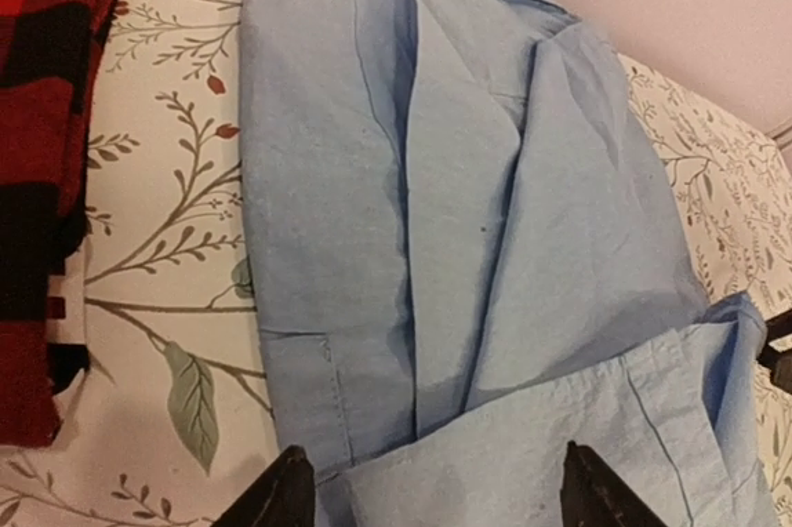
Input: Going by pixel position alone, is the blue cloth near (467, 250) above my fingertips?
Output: Yes.
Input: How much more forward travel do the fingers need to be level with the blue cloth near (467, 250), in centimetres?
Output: Approx. 10.0 cm.
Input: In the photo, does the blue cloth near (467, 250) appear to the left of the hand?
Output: no
